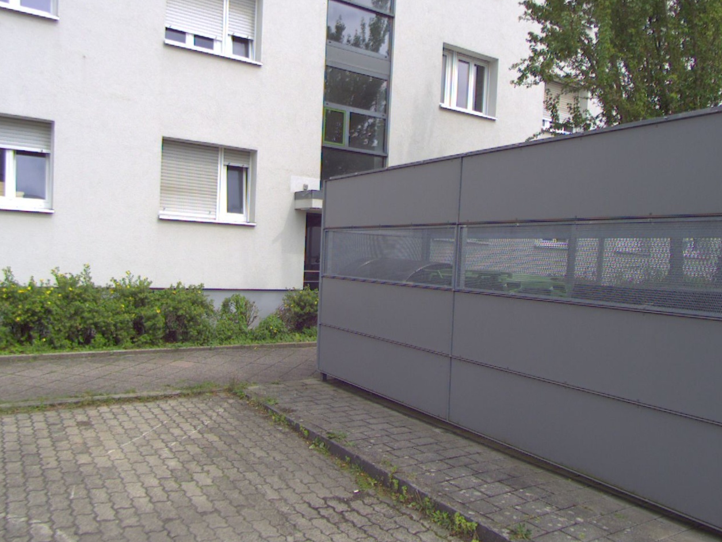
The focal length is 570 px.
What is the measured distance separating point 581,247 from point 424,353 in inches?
69.3

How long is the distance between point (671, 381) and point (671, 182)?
1.10 meters

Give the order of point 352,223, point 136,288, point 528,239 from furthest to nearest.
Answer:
1. point 136,288
2. point 352,223
3. point 528,239

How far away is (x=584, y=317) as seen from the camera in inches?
151

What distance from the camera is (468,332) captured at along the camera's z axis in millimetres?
4660

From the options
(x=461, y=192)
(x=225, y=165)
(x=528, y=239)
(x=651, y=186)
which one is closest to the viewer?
(x=651, y=186)

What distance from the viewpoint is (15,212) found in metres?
8.04

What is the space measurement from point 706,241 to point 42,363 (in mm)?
6394

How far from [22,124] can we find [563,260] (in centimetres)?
808

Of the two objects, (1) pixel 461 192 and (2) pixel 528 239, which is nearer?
(2) pixel 528 239

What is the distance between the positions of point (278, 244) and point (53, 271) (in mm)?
4003

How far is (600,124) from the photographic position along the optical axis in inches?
147

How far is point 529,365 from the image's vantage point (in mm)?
4186

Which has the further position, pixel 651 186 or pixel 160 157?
pixel 160 157

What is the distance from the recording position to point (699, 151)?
10.8 feet

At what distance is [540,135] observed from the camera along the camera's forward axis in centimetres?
416

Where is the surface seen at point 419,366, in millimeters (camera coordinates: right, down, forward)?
(524, 838, 5207)

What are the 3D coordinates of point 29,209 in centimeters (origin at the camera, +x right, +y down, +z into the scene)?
(-500, -89, 817)

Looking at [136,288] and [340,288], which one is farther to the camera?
[136,288]

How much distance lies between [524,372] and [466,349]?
61 centimetres

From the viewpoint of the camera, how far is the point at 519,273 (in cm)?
429

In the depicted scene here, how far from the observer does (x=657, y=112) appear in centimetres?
350

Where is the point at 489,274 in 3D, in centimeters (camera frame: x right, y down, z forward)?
(101, 3, 461)
